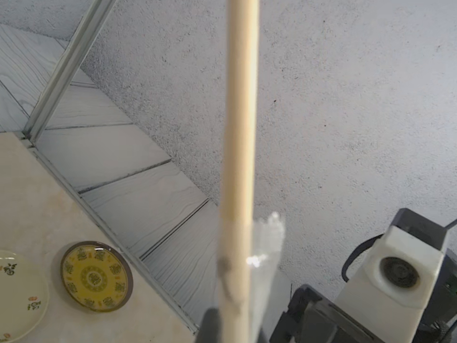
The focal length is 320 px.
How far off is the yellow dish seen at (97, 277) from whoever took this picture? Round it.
Around 63 centimetres
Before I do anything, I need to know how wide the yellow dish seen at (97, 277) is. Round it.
Around 15 centimetres
